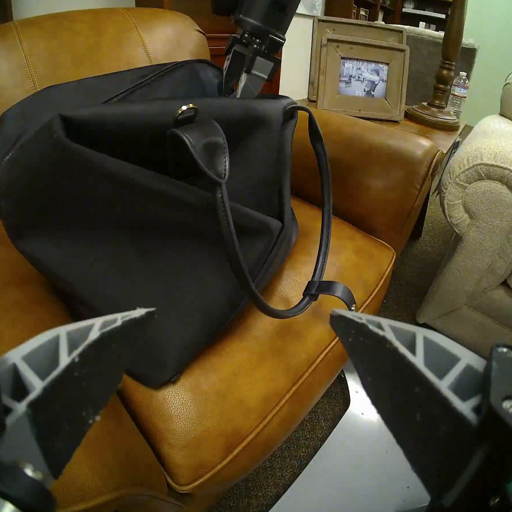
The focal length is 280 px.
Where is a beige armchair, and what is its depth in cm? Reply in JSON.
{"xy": [492, 293], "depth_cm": 66.4}
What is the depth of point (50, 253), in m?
0.235
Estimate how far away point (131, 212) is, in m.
0.228
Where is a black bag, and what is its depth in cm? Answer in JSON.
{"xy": [126, 195], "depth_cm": 21.7}
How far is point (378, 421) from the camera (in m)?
0.622
